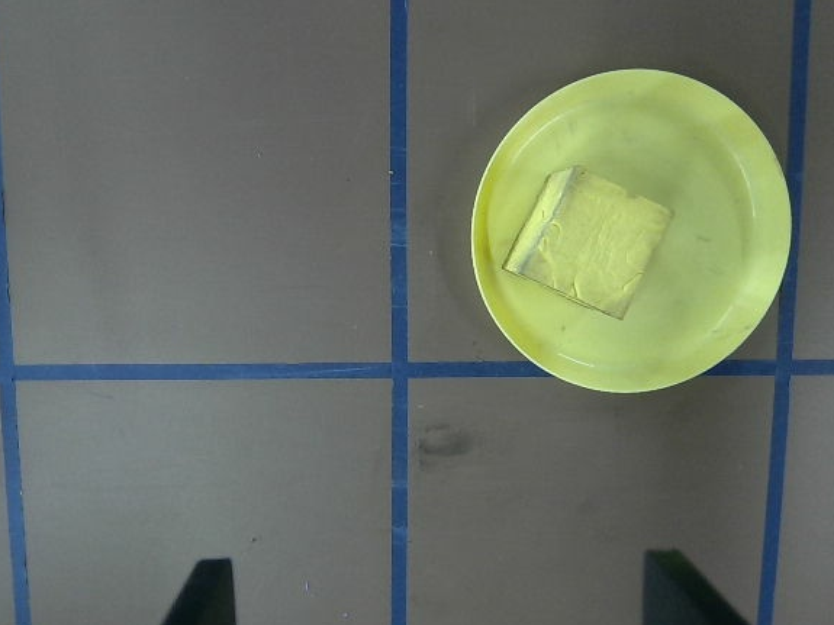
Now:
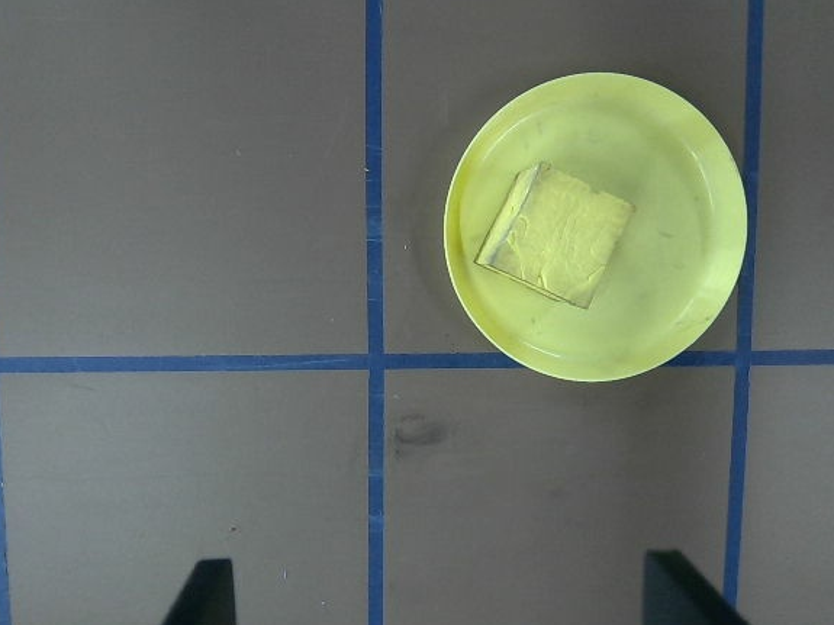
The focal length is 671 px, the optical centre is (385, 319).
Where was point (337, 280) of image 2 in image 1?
[360, 286]
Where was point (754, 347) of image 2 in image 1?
[796, 356]
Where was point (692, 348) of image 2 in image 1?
[730, 358]
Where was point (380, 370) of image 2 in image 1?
[404, 379]
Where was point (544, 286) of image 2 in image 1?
[577, 295]
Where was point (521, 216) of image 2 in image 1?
[553, 223]
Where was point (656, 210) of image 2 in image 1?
[694, 214]
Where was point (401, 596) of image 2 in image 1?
[424, 609]
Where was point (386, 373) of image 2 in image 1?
[410, 382]
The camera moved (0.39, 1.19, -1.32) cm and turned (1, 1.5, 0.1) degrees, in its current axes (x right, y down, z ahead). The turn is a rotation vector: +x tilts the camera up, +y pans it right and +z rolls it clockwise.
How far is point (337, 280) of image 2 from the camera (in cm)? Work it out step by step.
Match in image 1: (360, 286)
Lens distortion: small
Without the rotation = (360, 286) rotated by (-1, -1.5, -0.1) degrees = (342, 298)
Disparity in y = 298 - 280 = 18 px
Pixels from centre = 298 - 319 = -21 px
Depth = (focal length * move down - pixels from centre * move ahead) / disparity = (671 * 1.19 - (-21) * (-1.32)) / 18 = (798.49 - 27.72) / 18 = 770.77 / 18 = 42.8 cm
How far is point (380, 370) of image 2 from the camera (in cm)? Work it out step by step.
Match in image 1: (404, 379)
Lens distortion: small
Without the rotation = (404, 379) rotated by (-1, -1.5, -0.1) degrees = (387, 391)
Disparity in y = 391 - 370 = 21 px
Pixels from centre = 391 - 319 = 72 px
Depth = (focal length * move down - pixels from centre * move ahead) / disparity = (671 * 1.19 - 72 * (-1.32)) / 21 = (798.49 - (-95.04)) / 21 = 893.53 / 21 = 42.5 cm
